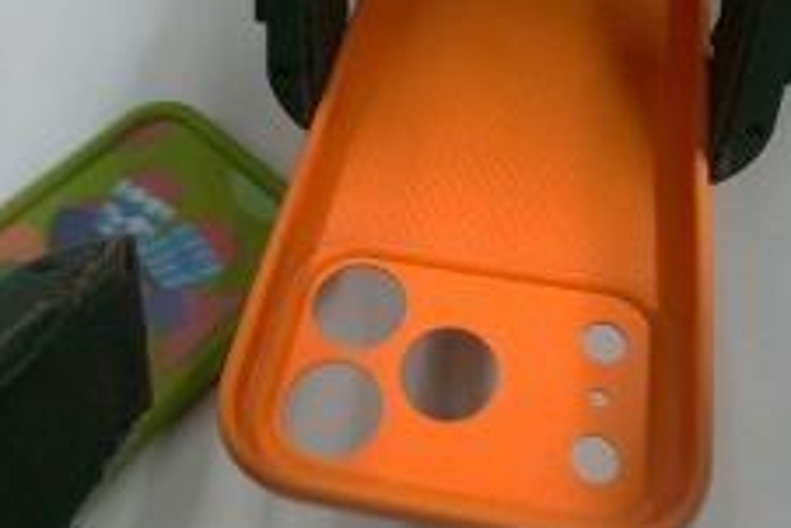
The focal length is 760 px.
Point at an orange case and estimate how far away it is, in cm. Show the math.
Position in the image: (502, 183)
Opposite edges: (305, 156), (707, 232)
Size in pixels = sqrt((707 - 305)^2 + (232 - 156)^2) = 409 px
Real size: about 7.4 cm
Depth = focal length * real size / size in pixels = 760 * 7.4 / 409 = 13.8 cm
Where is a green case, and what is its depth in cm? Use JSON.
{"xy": [162, 183], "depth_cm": 20.9}
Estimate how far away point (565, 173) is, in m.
0.15
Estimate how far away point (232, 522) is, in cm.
17.7
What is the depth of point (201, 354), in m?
0.19
